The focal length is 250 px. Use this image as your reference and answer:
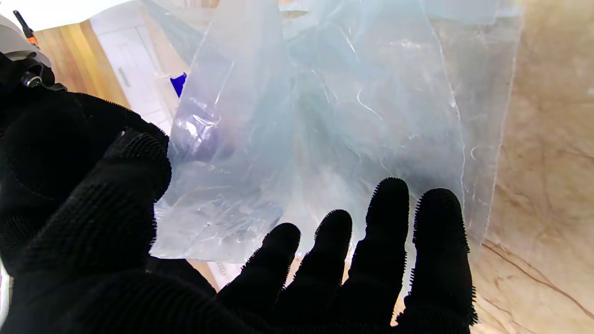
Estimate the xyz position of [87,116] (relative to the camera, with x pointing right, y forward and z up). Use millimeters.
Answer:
(-132, 163, 38)

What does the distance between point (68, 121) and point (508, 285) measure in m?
0.250

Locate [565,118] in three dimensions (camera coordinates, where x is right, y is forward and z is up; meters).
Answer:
(0.083, 0.075, 0.017)

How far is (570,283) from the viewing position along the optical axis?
0.091m

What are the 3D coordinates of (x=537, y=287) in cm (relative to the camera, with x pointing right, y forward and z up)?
(10.1, 10.1, -4.6)

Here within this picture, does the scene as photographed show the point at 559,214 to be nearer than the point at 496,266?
Yes

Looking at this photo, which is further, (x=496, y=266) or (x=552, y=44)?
(x=496, y=266)

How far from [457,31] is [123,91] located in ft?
3.155

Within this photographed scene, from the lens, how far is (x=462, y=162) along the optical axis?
0.103 meters

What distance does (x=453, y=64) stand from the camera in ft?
0.305

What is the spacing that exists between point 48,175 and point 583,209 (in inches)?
9.46

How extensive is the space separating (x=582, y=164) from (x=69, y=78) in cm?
108.7

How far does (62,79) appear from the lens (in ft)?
2.530

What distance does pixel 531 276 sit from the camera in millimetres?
102

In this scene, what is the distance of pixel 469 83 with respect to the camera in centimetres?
9.2

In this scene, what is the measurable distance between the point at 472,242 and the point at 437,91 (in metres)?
0.074

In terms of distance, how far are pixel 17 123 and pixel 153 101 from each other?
0.759 metres

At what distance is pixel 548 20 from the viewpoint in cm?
7.0

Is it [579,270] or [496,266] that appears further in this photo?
[496,266]

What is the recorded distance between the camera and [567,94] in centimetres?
7.3

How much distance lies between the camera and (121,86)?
815 millimetres
